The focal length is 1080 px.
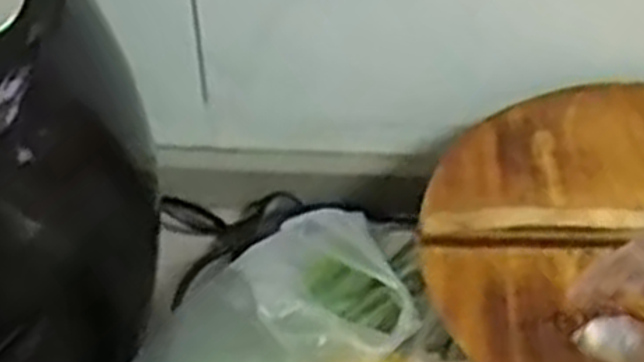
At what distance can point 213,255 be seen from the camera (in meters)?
0.834

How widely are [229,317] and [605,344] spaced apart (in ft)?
0.696

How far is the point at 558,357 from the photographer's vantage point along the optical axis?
1.904 ft

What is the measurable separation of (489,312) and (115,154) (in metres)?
0.244

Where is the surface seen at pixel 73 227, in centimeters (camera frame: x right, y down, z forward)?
(-14.4, 2.7, 64.1)

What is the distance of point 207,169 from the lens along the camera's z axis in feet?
2.768

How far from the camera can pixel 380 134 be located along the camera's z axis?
2.741ft

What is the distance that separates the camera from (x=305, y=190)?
865 millimetres

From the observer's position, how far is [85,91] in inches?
24.96

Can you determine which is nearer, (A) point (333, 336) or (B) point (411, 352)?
(A) point (333, 336)

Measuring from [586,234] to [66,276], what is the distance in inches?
11.87

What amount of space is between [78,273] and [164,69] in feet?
0.672

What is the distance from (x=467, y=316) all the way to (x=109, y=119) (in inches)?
9.52

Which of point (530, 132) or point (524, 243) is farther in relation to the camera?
point (530, 132)

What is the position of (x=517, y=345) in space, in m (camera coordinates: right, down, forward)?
(0.106, 0.089, 0.584)

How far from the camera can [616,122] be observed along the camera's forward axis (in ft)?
2.337

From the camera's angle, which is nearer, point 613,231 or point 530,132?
point 613,231

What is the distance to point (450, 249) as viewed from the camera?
63.5 centimetres

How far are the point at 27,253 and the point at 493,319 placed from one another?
265 mm

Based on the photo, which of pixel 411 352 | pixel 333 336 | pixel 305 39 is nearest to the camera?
pixel 333 336

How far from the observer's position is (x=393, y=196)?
86.9 centimetres

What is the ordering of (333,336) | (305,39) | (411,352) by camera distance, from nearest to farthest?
1. (333,336)
2. (411,352)
3. (305,39)

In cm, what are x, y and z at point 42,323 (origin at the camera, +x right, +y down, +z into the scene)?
(-15.8, 8.1, 63.0)
